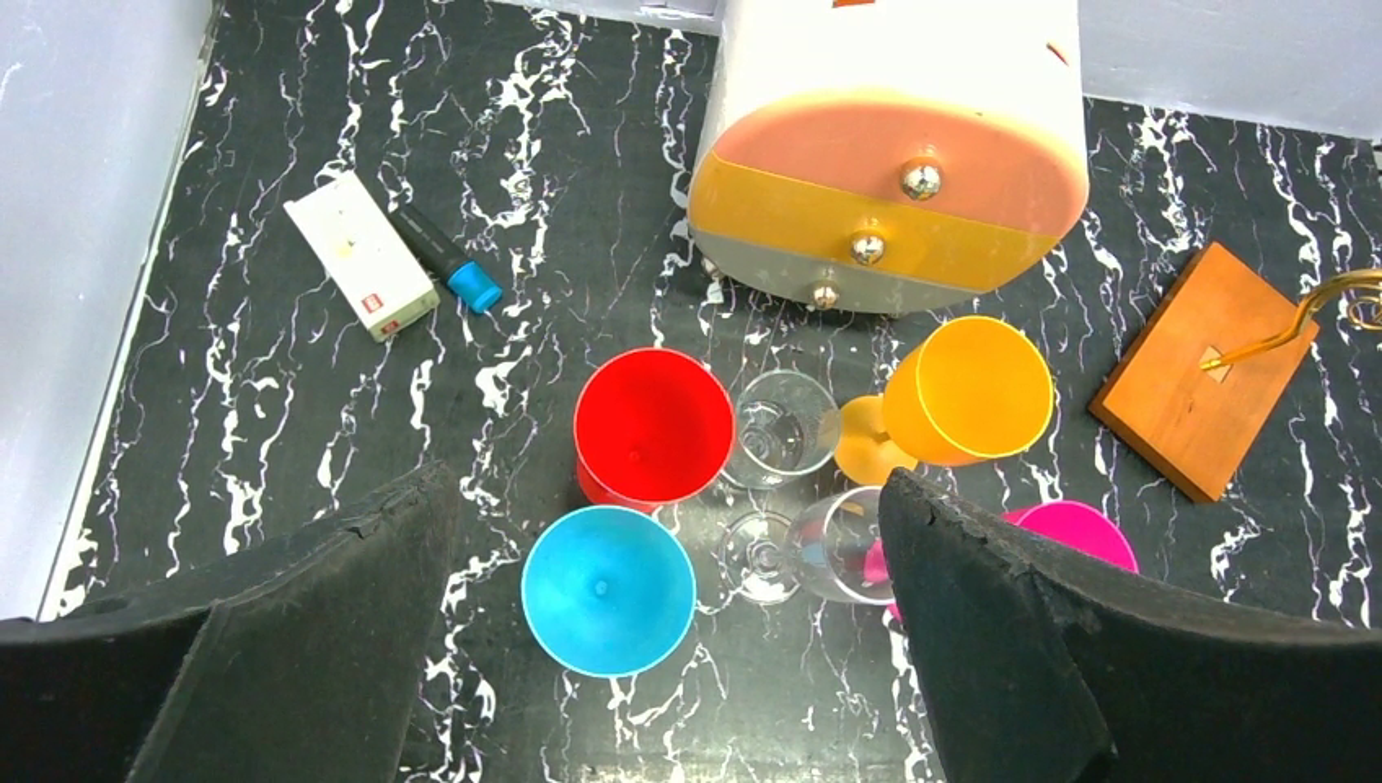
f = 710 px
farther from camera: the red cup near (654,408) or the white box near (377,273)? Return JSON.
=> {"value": "white box"}
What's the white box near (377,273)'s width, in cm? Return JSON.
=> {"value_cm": 5.6}
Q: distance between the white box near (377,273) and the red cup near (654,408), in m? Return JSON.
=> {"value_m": 0.232}
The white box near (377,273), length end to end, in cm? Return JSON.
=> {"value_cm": 11.7}
